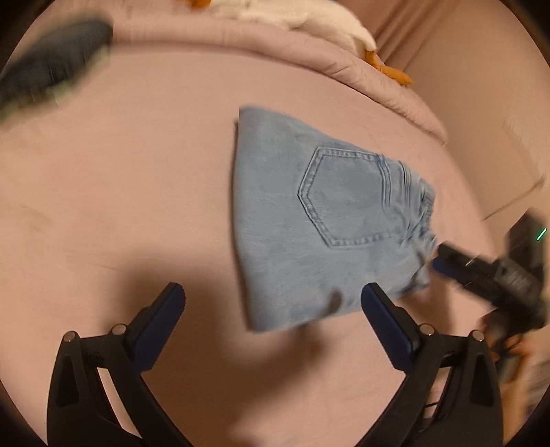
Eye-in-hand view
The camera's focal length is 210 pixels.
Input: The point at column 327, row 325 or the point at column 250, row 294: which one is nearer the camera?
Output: The point at column 250, row 294 is the nearer one.
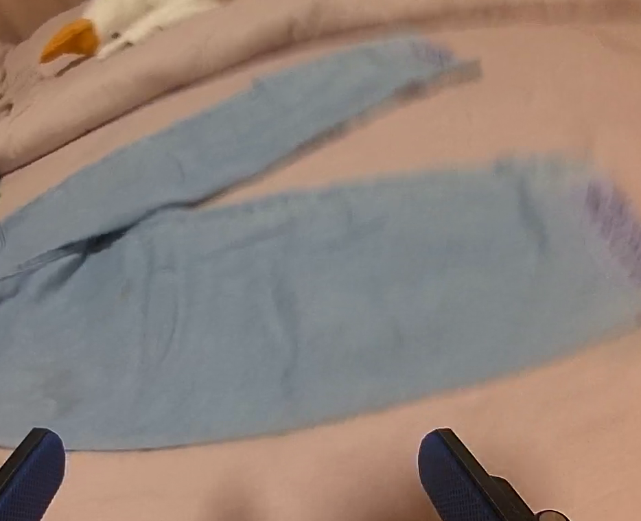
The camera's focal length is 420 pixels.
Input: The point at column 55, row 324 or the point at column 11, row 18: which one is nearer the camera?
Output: The point at column 55, row 324 is the nearer one.
